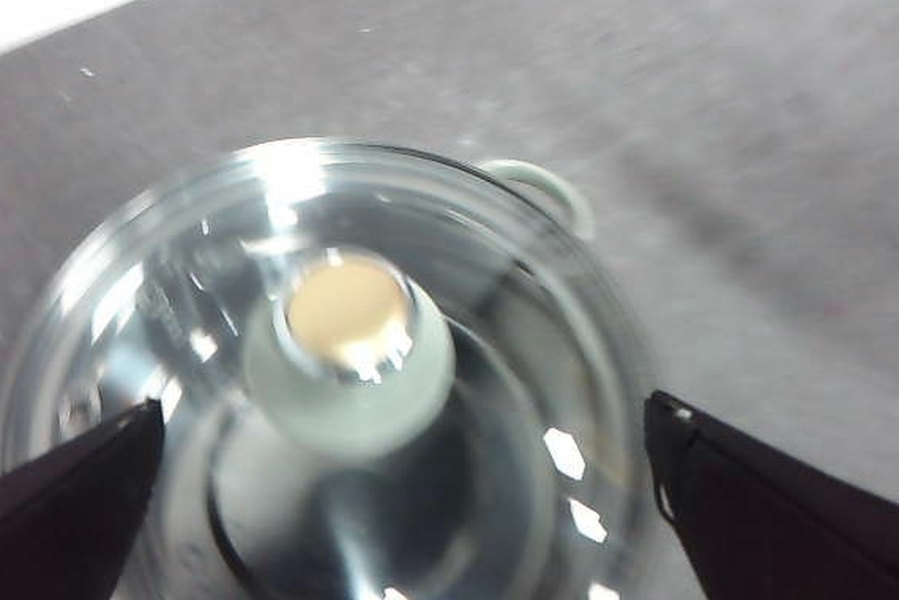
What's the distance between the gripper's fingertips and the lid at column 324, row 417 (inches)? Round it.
4 inches
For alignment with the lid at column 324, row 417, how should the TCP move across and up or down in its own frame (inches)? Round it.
left by 1 inch, down by 2 inches
